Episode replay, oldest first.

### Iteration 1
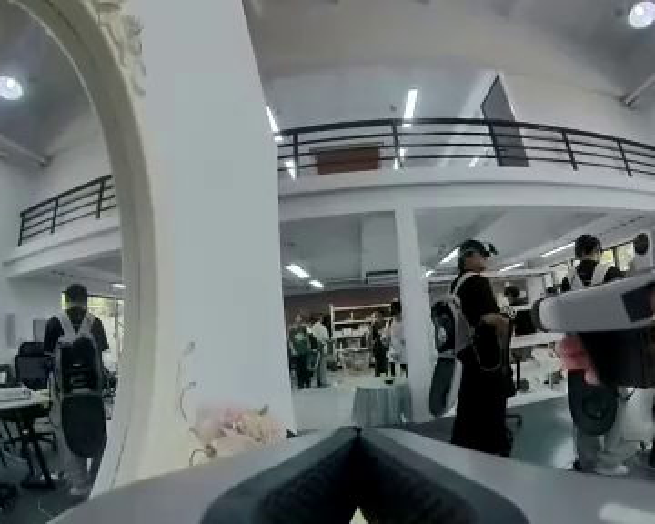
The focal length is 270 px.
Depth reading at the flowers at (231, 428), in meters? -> Roughly 0.40 m from the viewpoint.
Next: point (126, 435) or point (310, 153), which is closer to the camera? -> Closer: point (126, 435)

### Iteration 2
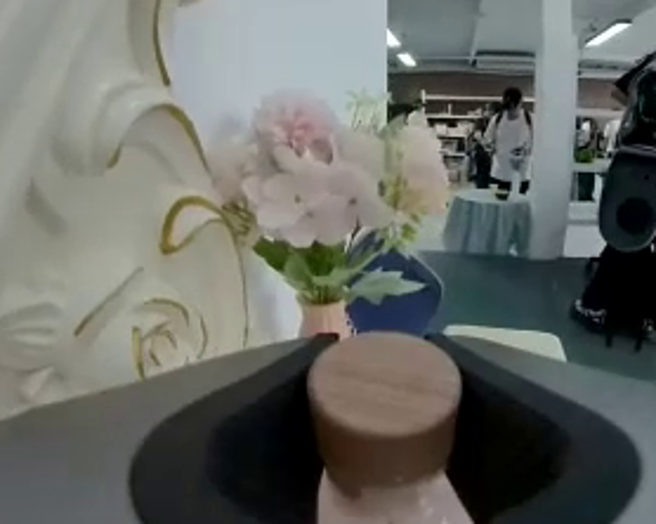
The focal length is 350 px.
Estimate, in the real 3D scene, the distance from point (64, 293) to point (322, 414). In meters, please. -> Roughly 0.09 m in a straight line.
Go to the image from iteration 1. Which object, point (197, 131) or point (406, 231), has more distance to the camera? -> Point (406, 231) is further away.
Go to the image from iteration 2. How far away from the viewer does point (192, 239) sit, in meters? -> Point (192, 239) sits about 0.17 m away.
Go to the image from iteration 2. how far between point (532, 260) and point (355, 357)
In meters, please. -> My estimate is 2.84 m.
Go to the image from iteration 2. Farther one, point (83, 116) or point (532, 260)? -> The farther one is point (532, 260).
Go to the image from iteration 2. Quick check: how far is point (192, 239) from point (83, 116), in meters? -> About 0.08 m, straight-line.
